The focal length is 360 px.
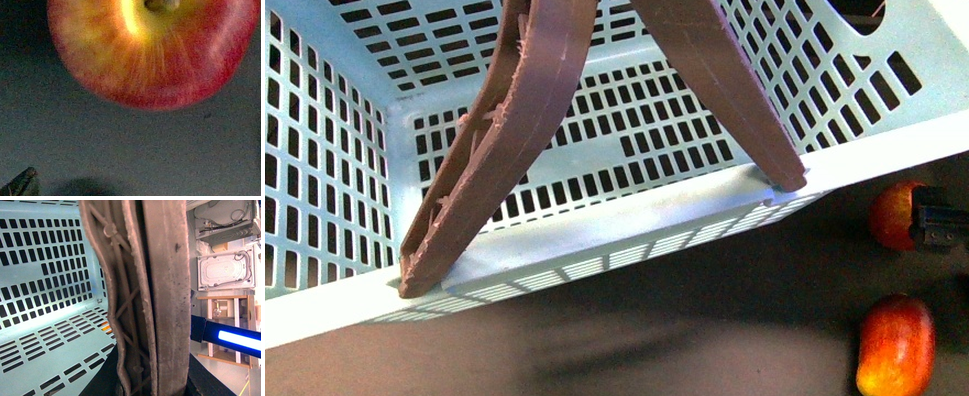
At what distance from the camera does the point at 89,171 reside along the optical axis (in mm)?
184

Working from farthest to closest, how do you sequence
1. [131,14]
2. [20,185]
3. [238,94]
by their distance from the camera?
1. [238,94]
2. [131,14]
3. [20,185]

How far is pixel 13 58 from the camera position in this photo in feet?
0.594

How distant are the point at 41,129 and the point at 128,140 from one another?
0.043 metres

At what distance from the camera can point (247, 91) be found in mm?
178

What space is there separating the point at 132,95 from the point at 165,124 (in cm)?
6.4

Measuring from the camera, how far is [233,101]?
178 mm

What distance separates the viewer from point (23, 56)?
7.13 inches

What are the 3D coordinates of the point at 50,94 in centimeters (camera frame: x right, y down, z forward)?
(-3.9, -0.2, 18.1)

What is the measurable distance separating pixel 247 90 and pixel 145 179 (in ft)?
0.226

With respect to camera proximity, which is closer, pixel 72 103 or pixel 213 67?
pixel 213 67

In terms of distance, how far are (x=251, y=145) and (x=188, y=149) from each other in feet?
0.106

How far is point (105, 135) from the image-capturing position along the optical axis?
18.2 centimetres

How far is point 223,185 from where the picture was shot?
18.3 cm

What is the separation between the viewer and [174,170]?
0.601 feet

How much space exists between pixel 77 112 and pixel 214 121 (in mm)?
69

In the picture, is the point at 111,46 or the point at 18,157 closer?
the point at 111,46

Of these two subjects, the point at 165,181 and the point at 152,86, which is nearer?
the point at 152,86

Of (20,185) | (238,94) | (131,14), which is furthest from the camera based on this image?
(238,94)

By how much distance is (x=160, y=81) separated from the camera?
0.118m

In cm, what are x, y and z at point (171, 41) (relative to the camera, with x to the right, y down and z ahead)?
(1.3, -1.8, 11.6)

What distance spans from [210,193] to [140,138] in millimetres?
46

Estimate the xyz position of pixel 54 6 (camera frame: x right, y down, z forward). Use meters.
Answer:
(-0.025, -0.030, 0.122)
